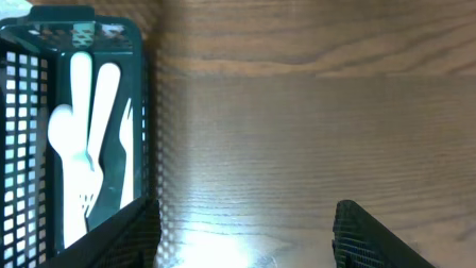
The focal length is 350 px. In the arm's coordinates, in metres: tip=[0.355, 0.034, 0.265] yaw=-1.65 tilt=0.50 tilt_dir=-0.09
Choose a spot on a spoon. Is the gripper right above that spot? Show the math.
Spoon: at (62, 120)
Where the gripper would land: (243, 149)
Error right in the image: about -0.185 m
Error up in the image: about 0.029 m
Image right, in the arm's axes = (cos(yaw), sin(yaw)) = (cos(-1.65), sin(-1.65)) = (-0.079, -0.997)
Image up, in the arm's axes = (-sin(yaw), cos(yaw)) = (0.997, -0.079)
Move = error right * image right + error up * image up = -0.185 * (-0.079, -0.997) + 0.029 * (0.997, -0.079) = (0.044, 0.182) m
Goal = tip + move = (0.355, 0.034) + (0.044, 0.182) = (0.399, 0.216) m
Distance to move = sqrt(0.044^2 + 0.182^2) = 0.187 m
Lined up (within 0.02 m)? 0.187 >= 0.02, so no
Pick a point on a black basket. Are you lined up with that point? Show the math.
Black basket: at (38, 39)
Where the gripper would land: (243, 149)
Error right in the image: about -0.191 m
Error up in the image: about 0.104 m
Image right, in the arm's axes = (cos(yaw), sin(yaw)) = (cos(-1.65), sin(-1.65)) = (-0.079, -0.997)
Image up, in the arm's axes = (-sin(yaw), cos(yaw)) = (0.997, -0.079)
Move = error right * image right + error up * image up = -0.191 * (-0.079, -0.997) + 0.104 * (0.997, -0.079) = (0.119, 0.182) m
Goal = tip + move = (0.355, 0.034) + (0.119, 0.182) = (0.474, 0.216) m
Distance to move = sqrt(0.119^2 + 0.182^2) = 0.217 m
Lined up (within 0.02 m)? 0.217 >= 0.02, so no
